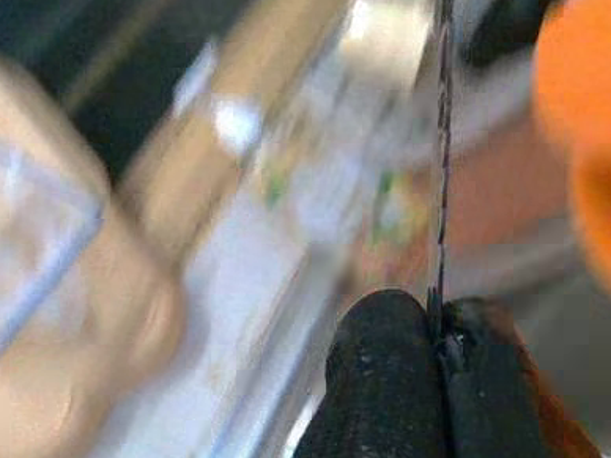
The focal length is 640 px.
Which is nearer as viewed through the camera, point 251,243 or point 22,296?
point 22,296

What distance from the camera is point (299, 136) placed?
428 mm

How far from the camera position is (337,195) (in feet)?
1.408

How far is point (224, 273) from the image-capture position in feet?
1.702

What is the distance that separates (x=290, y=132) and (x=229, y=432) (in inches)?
8.65

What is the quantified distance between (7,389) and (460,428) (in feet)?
1.375

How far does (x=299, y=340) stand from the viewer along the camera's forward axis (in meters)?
0.480

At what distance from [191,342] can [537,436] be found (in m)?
0.450

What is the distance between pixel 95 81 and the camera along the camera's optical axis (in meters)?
0.612

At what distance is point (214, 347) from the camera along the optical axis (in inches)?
19.59

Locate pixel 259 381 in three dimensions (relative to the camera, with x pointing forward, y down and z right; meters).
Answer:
(0.478, 0.116, -0.035)

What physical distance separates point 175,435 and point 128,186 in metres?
0.215

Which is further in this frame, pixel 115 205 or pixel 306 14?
pixel 306 14

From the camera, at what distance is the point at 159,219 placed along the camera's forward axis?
1.699ft

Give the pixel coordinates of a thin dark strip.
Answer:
(443, 98)

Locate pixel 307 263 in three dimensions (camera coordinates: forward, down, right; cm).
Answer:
(53.5, 3.0, 0.3)

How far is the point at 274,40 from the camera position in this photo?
2.024ft

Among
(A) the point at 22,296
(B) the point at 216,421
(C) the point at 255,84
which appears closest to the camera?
(A) the point at 22,296
